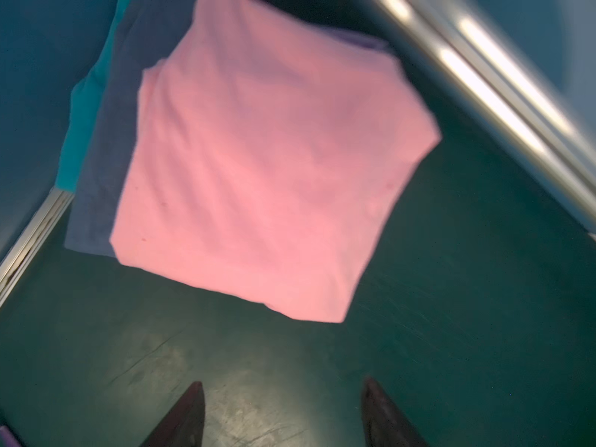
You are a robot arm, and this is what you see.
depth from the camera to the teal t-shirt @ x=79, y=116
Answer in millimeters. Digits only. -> 211
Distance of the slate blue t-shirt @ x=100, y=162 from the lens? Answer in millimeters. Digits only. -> 191
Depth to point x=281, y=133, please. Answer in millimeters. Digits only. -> 202
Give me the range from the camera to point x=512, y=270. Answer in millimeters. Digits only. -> 333
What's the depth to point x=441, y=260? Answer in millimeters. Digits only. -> 317
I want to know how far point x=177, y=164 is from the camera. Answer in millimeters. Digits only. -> 190
